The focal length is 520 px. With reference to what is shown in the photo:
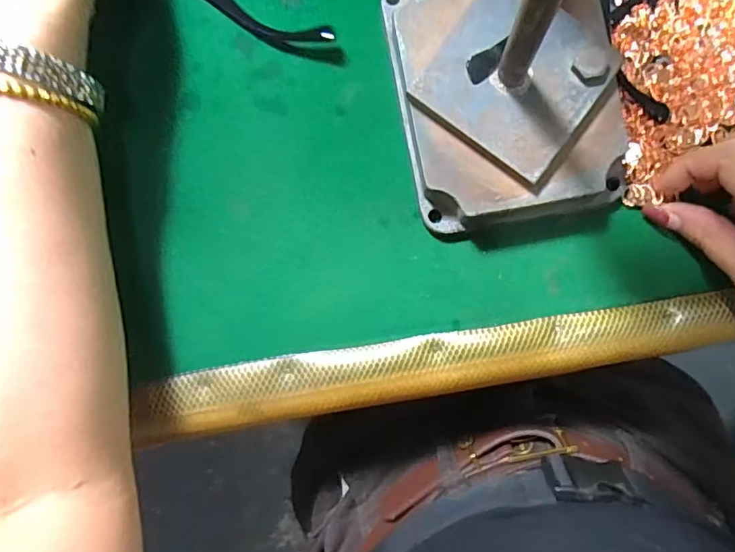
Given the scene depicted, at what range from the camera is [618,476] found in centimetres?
32.3

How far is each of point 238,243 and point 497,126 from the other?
157mm

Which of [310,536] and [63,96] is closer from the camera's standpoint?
[63,96]

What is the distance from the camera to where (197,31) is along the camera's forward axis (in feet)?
1.024

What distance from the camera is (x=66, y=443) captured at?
0.236 m

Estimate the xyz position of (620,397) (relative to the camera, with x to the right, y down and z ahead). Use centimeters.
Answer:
(20.7, 9.9, 40.5)

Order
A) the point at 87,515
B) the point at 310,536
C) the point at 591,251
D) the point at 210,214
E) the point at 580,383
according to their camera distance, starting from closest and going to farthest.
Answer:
the point at 87,515 < the point at 591,251 < the point at 210,214 < the point at 580,383 < the point at 310,536

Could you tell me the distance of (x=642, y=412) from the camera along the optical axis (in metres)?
0.397

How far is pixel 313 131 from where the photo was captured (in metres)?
0.300

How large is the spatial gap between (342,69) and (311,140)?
0.147ft

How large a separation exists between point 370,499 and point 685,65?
37.2cm

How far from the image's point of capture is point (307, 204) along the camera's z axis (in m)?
0.300

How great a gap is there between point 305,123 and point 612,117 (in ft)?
0.549

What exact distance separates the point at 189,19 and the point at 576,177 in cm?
23.8

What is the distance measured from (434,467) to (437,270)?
164 millimetres

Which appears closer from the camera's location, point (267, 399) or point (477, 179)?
point (477, 179)

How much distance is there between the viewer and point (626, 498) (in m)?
0.308

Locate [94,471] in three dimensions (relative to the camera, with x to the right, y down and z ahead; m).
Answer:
(-0.116, 0.084, 0.243)

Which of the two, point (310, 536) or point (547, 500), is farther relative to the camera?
point (310, 536)

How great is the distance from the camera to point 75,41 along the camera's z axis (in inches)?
9.91

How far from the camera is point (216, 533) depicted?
1.191m

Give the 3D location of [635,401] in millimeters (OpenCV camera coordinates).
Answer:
(219, 102, 403)

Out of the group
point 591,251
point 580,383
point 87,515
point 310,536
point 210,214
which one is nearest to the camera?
point 87,515
